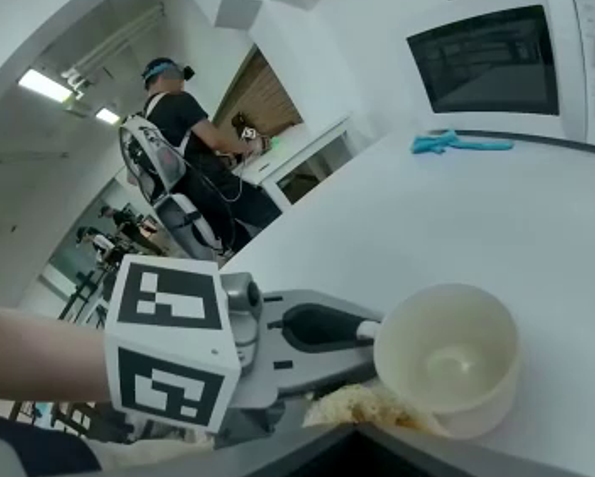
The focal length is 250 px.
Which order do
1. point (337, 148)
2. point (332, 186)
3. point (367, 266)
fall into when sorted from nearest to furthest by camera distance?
point (367, 266) → point (332, 186) → point (337, 148)

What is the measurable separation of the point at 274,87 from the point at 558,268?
2536mm

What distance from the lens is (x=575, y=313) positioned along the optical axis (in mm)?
126

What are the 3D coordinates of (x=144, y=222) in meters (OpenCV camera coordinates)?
(-3.093, -0.413, 5.061)

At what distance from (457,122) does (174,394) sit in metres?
0.58

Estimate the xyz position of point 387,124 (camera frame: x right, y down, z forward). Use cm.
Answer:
(46.1, -63.7, 130.9)

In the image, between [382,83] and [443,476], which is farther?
[382,83]

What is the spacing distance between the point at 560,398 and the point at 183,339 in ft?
0.81

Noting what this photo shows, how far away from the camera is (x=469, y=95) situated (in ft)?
1.24

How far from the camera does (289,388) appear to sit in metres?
0.13

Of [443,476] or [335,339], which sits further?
[335,339]

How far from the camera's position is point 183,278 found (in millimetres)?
152

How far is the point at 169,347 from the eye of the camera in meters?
0.10

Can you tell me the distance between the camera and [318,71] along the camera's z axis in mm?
1321

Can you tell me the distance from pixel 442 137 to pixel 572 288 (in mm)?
391

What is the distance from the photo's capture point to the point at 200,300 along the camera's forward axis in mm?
141

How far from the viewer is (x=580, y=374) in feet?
0.31

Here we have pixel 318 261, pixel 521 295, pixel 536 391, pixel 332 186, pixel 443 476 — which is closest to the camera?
pixel 443 476

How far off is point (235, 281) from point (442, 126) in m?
0.53

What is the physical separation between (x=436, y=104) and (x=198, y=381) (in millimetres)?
586

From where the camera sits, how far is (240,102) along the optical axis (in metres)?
3.12

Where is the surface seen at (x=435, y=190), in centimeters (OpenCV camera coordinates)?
(21.2, -8.4, 36.7)

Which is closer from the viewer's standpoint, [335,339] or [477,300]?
[477,300]
